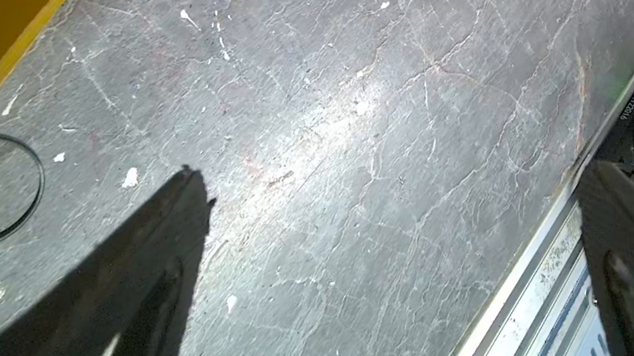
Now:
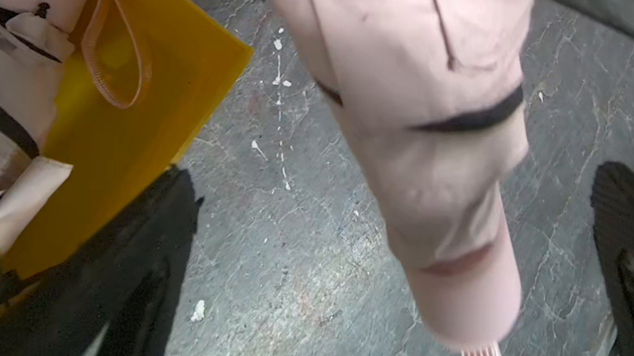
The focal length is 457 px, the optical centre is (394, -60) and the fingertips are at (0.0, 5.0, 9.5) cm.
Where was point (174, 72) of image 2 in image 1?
out of view
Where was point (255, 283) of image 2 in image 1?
[194, 149]
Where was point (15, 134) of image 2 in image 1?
out of view
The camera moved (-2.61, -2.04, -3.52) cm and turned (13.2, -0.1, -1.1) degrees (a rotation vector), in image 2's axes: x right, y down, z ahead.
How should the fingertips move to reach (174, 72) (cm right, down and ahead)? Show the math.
In image 1: out of view, so can't triangulate
Depth: about 21.3 cm
Right of the camera: about -10.3 cm
Down from the camera: about 5.8 cm
Offset = (right, down, depth) - fingertips = (-10.3, 5.8, 21.3) - (0.0, 5.0, 9.5) = (-10.3, 0.8, 11.8) cm
Would closing now pinch that exact spot? no
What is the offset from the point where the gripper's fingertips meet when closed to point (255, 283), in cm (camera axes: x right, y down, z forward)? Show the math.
In image 1: (194, 149)
Lens distortion: small
Corrected for the turn = (194, 149) rotated by (-13.2, 0.1, 1.1) degrees = (160, 289)
Disparity in x = 160 - 255 = -95 px
Pixels from centre = 160 - 394 = -234 px
Depth = (focal length * move right - pixels from centre * move ahead) / disparity = (457 * (-2.61) - (-234) * (-3.52)) / (-95) = (-1192.77 - 823.68) / (-95) = -2016.45 / (-95) = 21.2 cm
Right of the camera: about -6.5 cm
Down from the camera: about 15.0 cm
Offset = (right, down, depth) - fingertips = (-6.5, 15.0, 21.2) - (0.0, 5.0, 9.5) = (-6.5, 10.0, 11.7) cm
Would closing now pinch that exact spot? no
